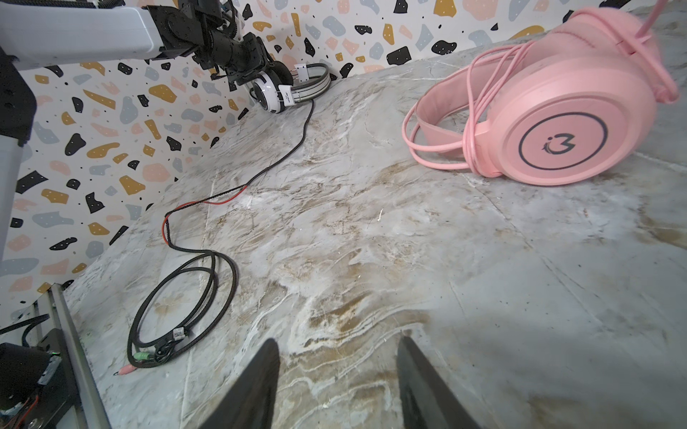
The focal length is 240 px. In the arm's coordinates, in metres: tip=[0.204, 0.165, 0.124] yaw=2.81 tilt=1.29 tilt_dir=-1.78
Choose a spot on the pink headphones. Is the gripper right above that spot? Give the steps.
Pink headphones: at (573, 88)
Going straight down, the gripper lands at: (401, 405)
Offset right in the image ≈ 0.168 m
Offset up in the image ≈ 0.139 m
Image right, in the arm's axes = (cos(yaw), sin(yaw)) = (cos(2.81), sin(2.81)) = (-0.946, 0.326)
Image up, in the arm's axes = (-sin(yaw), cos(yaw)) = (-0.326, -0.946)
Move = offset right × image right + offset up × image up = 0.168 × (-0.946, 0.326) + 0.139 × (-0.326, -0.946) = (-0.204, -0.077) m
Goal = tip + move = (0.204, 0.165) + (-0.204, -0.077) = (0.000, 0.088) m
Length of the move = √((-0.204)² + (-0.077)²) = 0.218 m
Lined up (within 0.02 m)? 0.218 ≥ 0.02, so no
